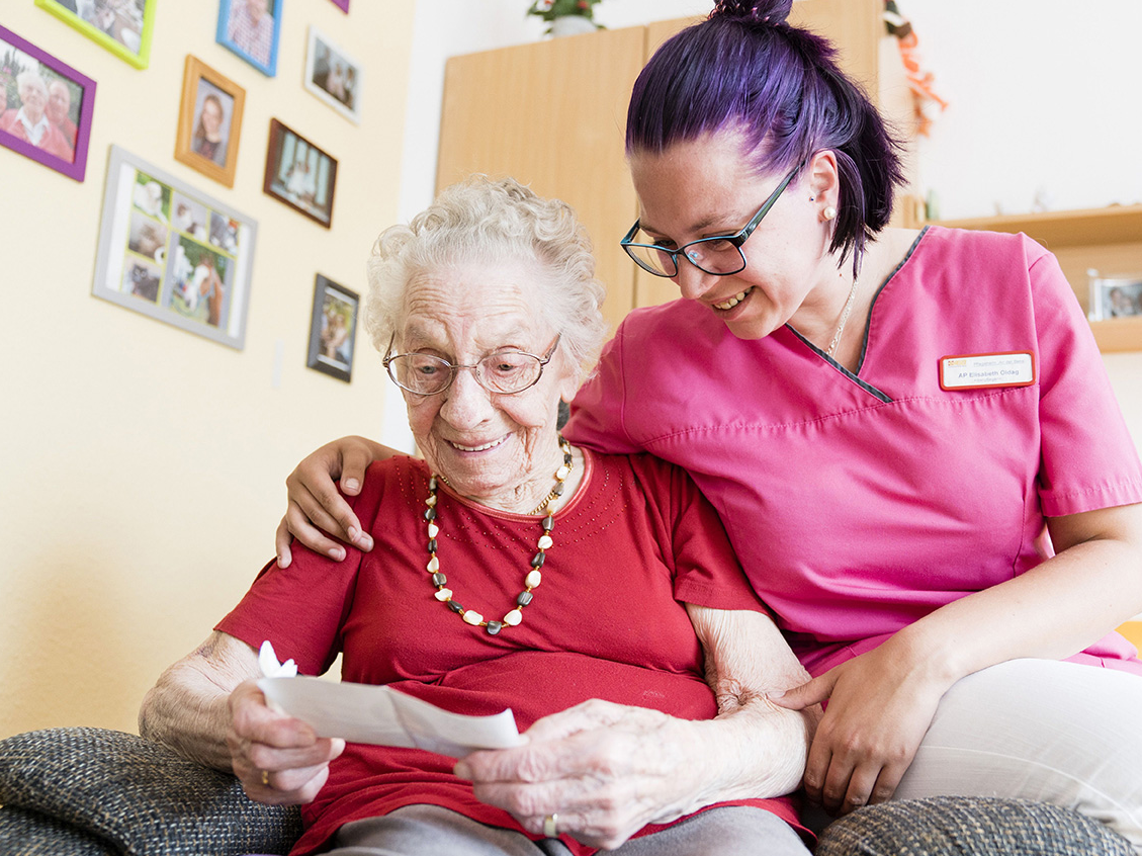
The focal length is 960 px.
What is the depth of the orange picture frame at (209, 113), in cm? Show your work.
Endpoints: (188, 55), (231, 186)
Physical size ≈ 31.7 cm
Size in pixels = √((231 - 188)² + (186 - 55)²) = 138 px
Distance = focal length · physical size / size in pixels = 960 · 31.7 / 138 = 220.5 cm
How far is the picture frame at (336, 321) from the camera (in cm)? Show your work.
Endpoints: (337, 283), (327, 374)
Physical size ≈ 25.0 cm
Size in pixels = √((337 - 327)² + (374 - 283)²) = 92 px
Distance = focal length · physical size / size in pixels = 960 · 25.0 / 92 = 260.9 cm
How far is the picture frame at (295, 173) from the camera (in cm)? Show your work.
Endpoints: (272, 119), (328, 228)
Physical size ≈ 31.8 cm
Size in pixels = √((328 - 272)² + (228 - 119)²) = 123 px
Distance = focal length · physical size / size in pixels = 960 · 31.8 / 123 = 248.2 cm
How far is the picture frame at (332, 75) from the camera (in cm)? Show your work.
Endpoints: (311, 26), (357, 124)
Physical size ≈ 29.7 cm
Size in pixels = √((357 - 311)² + (124 - 26)²) = 108 px
Distance = focal length · physical size / size in pixels = 960 · 29.7 / 108 = 264.0 cm
